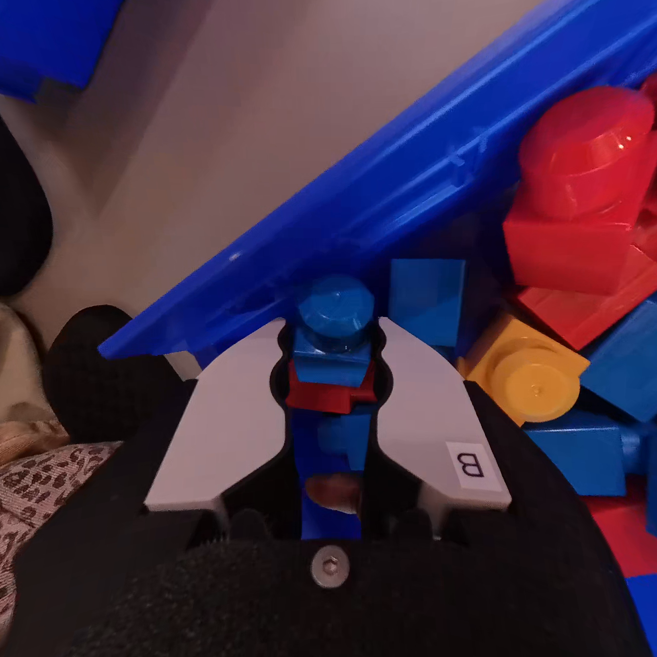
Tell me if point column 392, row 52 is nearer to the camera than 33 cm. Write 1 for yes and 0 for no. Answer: 1
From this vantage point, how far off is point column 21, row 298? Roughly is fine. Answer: It's roughly 30 cm from the lens.
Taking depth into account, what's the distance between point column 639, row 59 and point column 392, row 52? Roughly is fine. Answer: ~11 cm
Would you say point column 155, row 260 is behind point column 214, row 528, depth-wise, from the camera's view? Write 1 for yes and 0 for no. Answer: 1
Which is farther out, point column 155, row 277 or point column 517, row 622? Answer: Point column 155, row 277 is the farther one.
